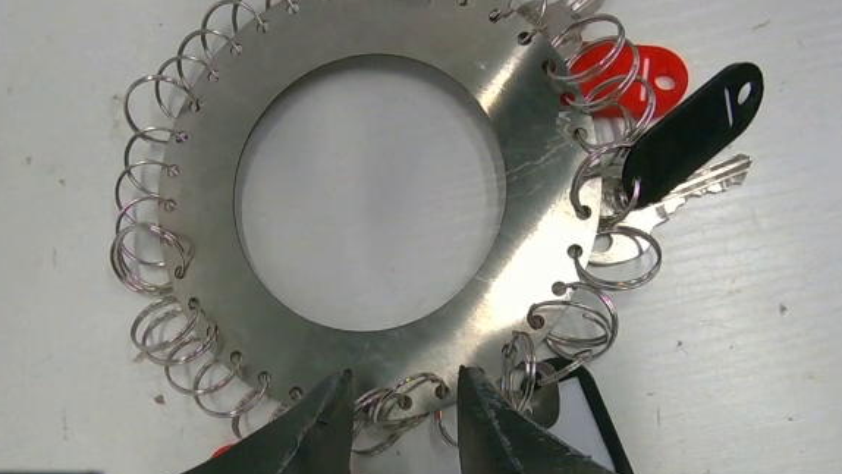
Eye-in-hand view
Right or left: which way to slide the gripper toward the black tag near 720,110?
right
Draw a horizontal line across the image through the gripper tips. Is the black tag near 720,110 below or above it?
above
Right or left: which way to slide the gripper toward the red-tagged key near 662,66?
right
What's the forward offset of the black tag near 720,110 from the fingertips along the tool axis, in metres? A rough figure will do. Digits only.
0.06
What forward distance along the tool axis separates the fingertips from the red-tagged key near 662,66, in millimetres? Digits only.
83
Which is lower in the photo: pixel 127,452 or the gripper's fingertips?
pixel 127,452
